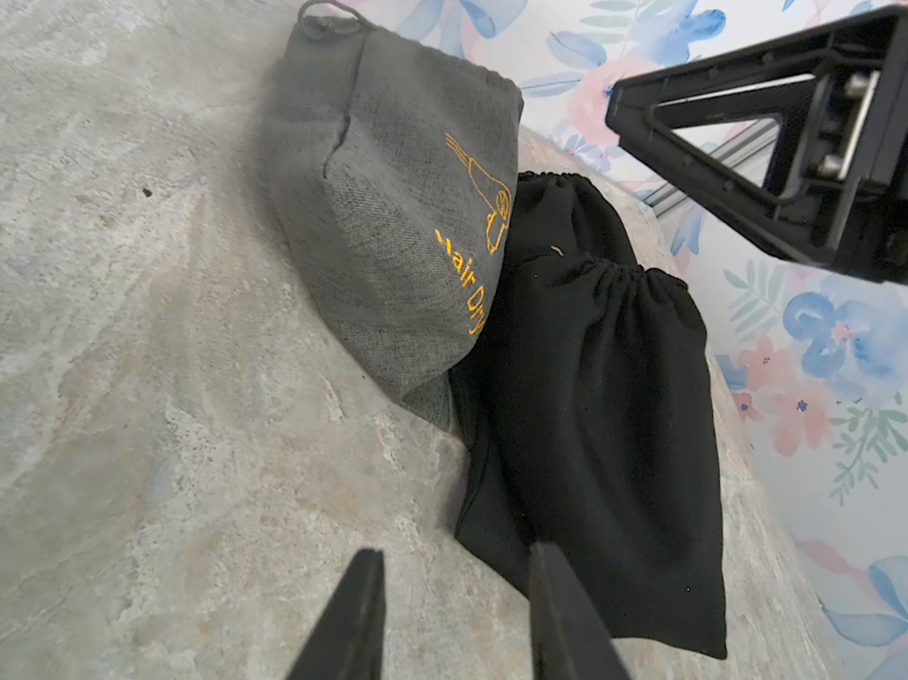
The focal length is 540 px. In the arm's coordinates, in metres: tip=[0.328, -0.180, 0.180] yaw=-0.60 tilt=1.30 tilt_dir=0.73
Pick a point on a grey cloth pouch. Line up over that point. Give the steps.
Grey cloth pouch: at (392, 125)
Spot straight below the gripper: (146, 674)
Gap right in the image ≈ 0.021 m
Gap up in the image ≈ 0.232 m
Image right, in the arm's axes = (cos(yaw), sin(yaw)) = (cos(-0.60), sin(-0.60)) = (0.825, -0.565)
Image up, in the arm's axes = (-sin(yaw), cos(yaw)) = (0.565, 0.825)
Move = gap right · image right + gap up · image up = 0.021 · (0.825, -0.565) + 0.232 · (0.565, 0.825) = (0.148, 0.180) m
Goal = tip + move = (0.328, -0.180) + (0.148, 0.180) = (0.476, 0.000) m
Distance to move = √(0.148² + 0.180²) = 0.233 m
Lined up already (within 0.02 m)? 0.233 ≥ 0.02, so no
